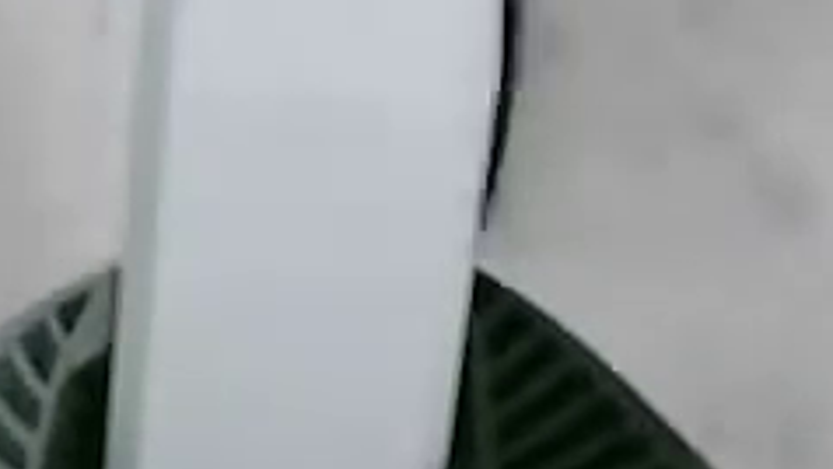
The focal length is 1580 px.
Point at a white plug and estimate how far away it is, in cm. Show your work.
Position in the image: (320, 78)
Opposite edges: (142, 93), (486, 132)
Span in pixels = √((486 - 142)² + (132 - 93)²) = 346 px
Real span ≈ 2.3 cm
Depth = focal length · real span / span in pixels = 1580 · 2.3 / 346 = 10.5 cm
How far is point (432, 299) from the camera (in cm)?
10.5
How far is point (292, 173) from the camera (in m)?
0.104
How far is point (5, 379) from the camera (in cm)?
11.0
